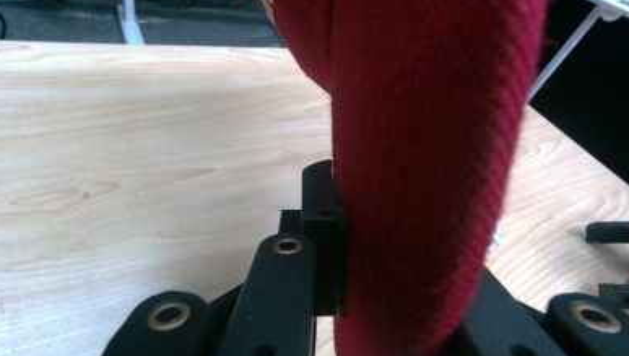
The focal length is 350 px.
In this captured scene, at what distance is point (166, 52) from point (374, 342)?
394 millimetres

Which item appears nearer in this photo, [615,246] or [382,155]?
[382,155]

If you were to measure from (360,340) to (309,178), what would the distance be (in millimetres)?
44

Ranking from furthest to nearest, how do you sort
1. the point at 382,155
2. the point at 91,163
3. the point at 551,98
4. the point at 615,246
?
the point at 551,98 → the point at 615,246 → the point at 91,163 → the point at 382,155

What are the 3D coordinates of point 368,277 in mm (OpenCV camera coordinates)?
(12, 22, 77)

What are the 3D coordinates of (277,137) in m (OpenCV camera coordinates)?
(-0.036, -0.040, 0.345)

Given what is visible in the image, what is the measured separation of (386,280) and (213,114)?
30.2 centimetres

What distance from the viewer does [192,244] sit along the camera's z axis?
241 millimetres

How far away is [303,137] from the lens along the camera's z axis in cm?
35.7

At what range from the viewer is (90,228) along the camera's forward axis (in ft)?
0.74

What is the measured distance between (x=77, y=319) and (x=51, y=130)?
0.16 meters

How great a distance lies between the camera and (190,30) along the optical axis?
5.259 ft

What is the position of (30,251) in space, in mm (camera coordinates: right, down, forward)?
(-169, 43, 206)

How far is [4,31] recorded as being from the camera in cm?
122.5

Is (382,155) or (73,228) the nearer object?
(382,155)

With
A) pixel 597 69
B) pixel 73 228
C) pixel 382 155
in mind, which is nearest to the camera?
pixel 382 155

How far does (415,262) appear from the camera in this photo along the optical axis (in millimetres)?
63

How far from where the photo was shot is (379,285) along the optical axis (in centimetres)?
7.3

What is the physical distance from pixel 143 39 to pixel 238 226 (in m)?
1.47

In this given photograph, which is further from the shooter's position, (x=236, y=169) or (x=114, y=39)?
(x=114, y=39)

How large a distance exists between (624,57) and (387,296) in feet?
4.43

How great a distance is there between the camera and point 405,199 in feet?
0.20

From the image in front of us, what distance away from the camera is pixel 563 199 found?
431mm
